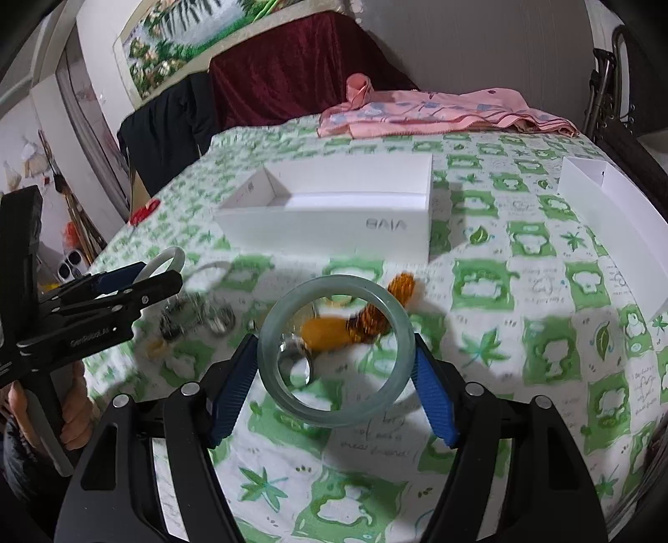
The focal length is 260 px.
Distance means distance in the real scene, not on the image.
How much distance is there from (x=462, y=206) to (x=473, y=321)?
11.9 cm

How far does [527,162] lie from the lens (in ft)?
0.776

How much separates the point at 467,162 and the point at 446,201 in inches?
3.83

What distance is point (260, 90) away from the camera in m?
0.542

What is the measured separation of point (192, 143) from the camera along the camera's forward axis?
79.0cm

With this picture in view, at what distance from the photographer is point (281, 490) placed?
0.092 metres

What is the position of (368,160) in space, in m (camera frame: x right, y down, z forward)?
(0.034, -0.106, 0.222)

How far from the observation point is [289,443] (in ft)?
0.365

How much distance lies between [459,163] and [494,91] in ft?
1.703

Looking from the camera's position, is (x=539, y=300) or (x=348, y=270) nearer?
(x=539, y=300)

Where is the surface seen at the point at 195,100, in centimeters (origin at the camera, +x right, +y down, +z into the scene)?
(-50.6, -64.2, 68.8)

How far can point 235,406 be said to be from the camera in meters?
0.075

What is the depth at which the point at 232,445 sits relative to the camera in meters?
0.113

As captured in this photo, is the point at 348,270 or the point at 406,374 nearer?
the point at 406,374

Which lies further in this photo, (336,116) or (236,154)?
(236,154)

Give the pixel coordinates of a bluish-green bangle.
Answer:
(336,351)

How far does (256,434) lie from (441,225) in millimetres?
199

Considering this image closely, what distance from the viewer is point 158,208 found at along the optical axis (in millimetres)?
428
